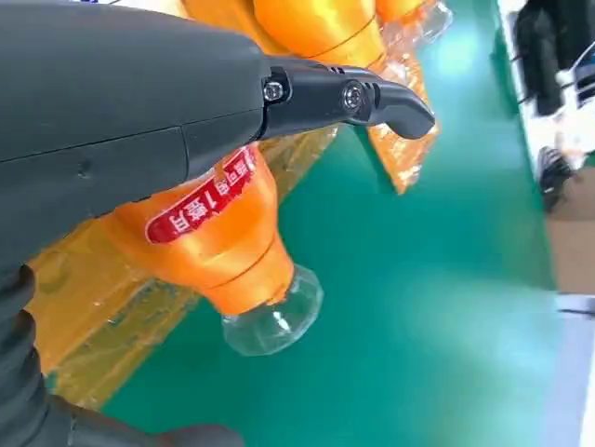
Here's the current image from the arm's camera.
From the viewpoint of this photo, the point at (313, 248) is 0.233 m away.
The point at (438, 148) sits 0.329 m from the camera.
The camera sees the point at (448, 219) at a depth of 0.347 m.
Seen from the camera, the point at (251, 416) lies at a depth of 0.206 m.
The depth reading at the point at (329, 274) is 0.244 m.
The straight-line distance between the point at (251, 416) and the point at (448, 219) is 0.235 m.
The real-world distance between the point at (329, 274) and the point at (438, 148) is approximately 0.160 m.
